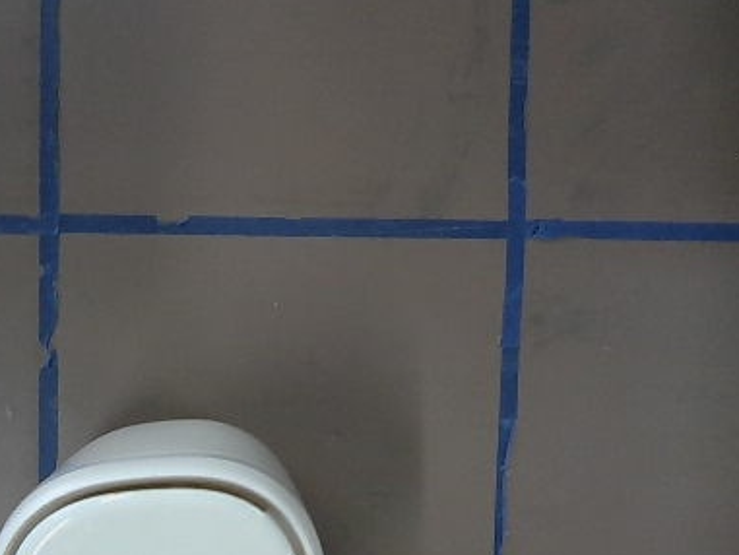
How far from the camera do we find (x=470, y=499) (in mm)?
478

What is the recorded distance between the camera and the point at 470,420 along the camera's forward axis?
478 mm

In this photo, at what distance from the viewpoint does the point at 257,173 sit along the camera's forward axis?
0.458 meters

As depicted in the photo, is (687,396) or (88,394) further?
(687,396)

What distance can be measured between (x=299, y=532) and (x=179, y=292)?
166mm

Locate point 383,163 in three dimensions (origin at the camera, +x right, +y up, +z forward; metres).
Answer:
(0.007, 0.058, 0.467)

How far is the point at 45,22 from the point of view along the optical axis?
0.440 m

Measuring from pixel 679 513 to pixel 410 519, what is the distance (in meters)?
0.148

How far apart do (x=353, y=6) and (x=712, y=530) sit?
33.9 centimetres

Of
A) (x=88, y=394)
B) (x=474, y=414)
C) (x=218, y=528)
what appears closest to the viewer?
(x=218, y=528)

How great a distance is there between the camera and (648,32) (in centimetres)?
48.7

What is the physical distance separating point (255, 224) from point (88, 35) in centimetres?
12.4

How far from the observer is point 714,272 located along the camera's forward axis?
495 millimetres

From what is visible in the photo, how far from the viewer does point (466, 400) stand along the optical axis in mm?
477

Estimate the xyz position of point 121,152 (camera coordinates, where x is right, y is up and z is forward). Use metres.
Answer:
(-0.125, 0.063, 0.447)

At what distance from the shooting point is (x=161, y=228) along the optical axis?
0.452 m

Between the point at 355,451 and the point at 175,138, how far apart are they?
186 mm

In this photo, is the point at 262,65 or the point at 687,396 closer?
the point at 262,65

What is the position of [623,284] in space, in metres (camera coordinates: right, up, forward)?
(0.134, -0.004, 0.488)

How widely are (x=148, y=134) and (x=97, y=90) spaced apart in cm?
3.3

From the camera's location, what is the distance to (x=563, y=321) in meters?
0.484

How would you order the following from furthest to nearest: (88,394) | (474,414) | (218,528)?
(474,414)
(88,394)
(218,528)
